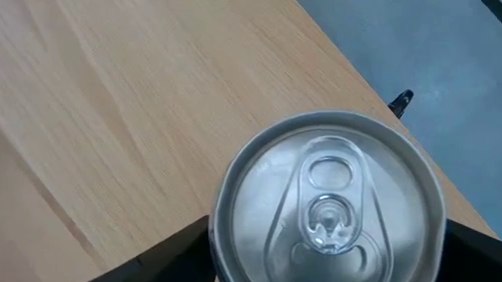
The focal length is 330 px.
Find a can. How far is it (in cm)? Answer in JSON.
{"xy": [327, 225], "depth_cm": 8.6}
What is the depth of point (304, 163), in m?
0.090
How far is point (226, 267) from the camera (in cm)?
8.4
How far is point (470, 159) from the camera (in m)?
1.300
